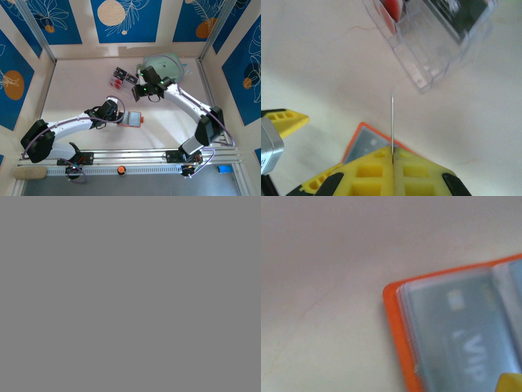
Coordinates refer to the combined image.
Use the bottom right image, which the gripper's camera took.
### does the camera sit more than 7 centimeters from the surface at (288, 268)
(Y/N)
Y

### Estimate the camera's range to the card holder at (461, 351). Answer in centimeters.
16.0 centimeters

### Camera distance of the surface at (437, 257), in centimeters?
17.0 centimeters

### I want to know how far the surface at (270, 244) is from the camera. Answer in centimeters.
15.6 centimeters

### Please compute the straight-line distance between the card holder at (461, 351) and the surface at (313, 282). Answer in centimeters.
10.1 centimeters

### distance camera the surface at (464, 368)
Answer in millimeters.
158 millimeters

